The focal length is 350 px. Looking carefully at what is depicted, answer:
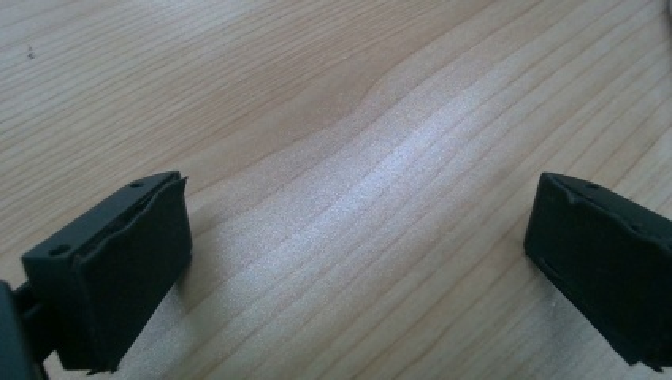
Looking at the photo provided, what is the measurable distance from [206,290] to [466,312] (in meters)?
0.070

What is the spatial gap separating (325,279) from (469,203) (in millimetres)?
48

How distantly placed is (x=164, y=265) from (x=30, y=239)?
55mm

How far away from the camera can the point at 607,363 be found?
87 millimetres

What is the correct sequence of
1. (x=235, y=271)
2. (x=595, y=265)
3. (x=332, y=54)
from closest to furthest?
(x=595, y=265)
(x=235, y=271)
(x=332, y=54)

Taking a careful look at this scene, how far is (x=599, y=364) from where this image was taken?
0.087m

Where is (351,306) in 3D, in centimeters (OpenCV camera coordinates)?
(0.4, 3.1, 9.2)

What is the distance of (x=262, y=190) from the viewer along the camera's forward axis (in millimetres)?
104

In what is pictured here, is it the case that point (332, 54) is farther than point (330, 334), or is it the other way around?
point (332, 54)

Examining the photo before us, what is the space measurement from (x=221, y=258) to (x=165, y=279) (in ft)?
0.072

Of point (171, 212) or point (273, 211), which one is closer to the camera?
point (171, 212)

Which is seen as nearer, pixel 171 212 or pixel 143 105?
pixel 171 212

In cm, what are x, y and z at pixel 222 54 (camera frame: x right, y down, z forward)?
(-4.1, -4.9, 12.3)

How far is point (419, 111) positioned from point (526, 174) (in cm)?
3.9

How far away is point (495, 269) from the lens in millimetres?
96

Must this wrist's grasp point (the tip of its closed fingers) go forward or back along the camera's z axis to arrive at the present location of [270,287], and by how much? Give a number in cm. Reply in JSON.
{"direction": "back", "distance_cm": 1.8}

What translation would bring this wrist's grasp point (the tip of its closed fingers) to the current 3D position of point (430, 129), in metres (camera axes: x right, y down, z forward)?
(0.021, -0.022, 0.001)

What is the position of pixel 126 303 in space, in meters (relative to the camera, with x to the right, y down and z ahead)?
(-0.039, 0.021, 0.063)

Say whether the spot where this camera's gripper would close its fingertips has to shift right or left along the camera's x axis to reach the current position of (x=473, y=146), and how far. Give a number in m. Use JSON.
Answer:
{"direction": "right", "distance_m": 0.034}

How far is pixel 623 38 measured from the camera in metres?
0.129

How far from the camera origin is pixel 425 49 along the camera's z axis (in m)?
0.126

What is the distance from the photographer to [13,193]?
0.335 feet

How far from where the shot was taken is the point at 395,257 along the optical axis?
97 millimetres

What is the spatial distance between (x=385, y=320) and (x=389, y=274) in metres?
0.012

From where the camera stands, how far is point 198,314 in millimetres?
91

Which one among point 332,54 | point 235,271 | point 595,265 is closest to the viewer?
point 595,265

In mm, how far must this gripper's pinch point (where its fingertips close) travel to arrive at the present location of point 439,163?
25
